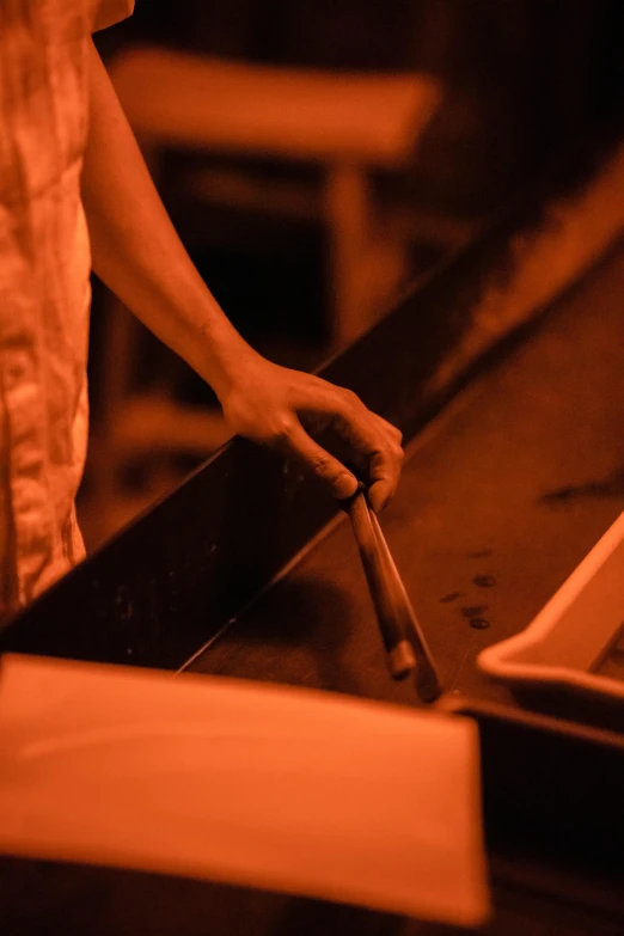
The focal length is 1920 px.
Question: Does the metal tongs at (x=391, y=601) have a width larger than 0.05 m? Return a boolean.
Answer: False

Question: What's the z-distance of the metal tongs at (x=391, y=601) from the camera?
Answer: ~1.42 m

